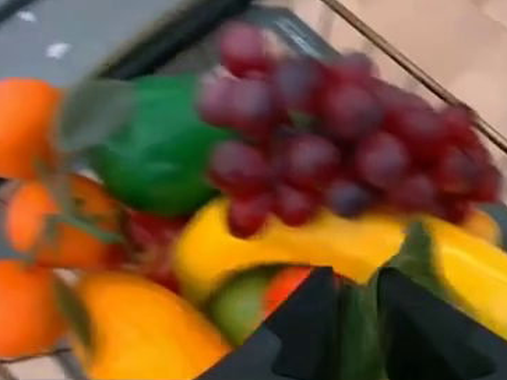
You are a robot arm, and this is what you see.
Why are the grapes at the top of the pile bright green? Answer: They aren't green; they're dark red.
Forward distance along the tool axis, fingertips to the yellow fruit near (324,239)? Answer: 2.6 inches.
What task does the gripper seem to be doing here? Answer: Picking up or placing produce
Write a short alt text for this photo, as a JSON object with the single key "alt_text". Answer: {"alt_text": "A slightly blurry close-up of a colourful pile of fruit and vegetables with a dark gripper at the bottom edge"}
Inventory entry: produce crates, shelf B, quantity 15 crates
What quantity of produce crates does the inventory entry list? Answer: The entry lists 15 crates.
